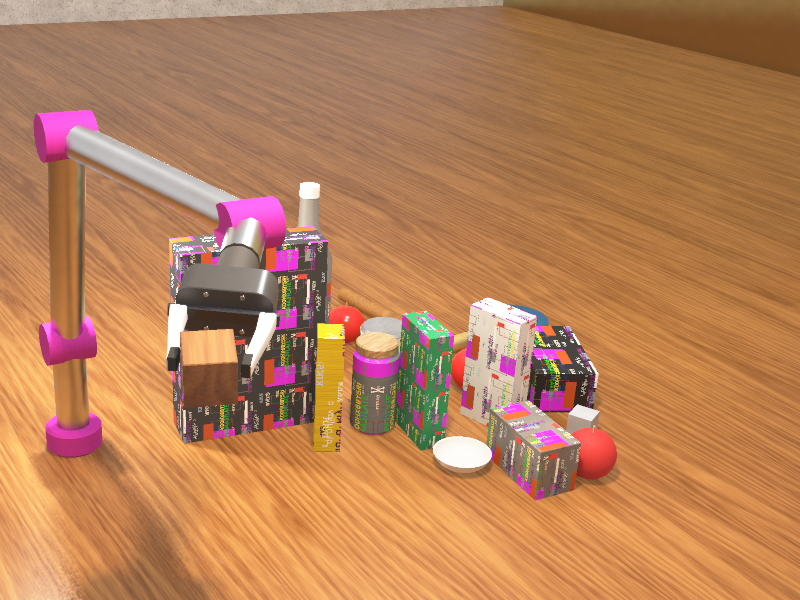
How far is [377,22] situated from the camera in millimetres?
4912

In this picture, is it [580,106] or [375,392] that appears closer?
[375,392]

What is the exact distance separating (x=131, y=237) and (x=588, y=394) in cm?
105.1

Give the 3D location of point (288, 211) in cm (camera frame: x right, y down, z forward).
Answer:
(-25.1, -20.0, 239.5)

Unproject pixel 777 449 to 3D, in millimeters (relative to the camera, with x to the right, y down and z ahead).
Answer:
(554, 219, 1558)

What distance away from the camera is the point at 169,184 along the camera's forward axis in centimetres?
114.9

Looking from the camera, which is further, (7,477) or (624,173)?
(624,173)

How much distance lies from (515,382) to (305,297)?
323mm

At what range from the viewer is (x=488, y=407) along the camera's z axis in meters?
1.55

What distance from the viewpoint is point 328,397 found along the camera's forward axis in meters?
1.44

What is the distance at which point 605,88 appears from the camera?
3863 millimetres

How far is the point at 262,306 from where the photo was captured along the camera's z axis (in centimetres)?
99.7

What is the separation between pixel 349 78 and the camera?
3744 millimetres

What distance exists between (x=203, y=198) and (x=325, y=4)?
13.639ft

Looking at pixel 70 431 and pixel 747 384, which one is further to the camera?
pixel 747 384

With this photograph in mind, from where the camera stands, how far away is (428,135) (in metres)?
3.09

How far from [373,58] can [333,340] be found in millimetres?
2878
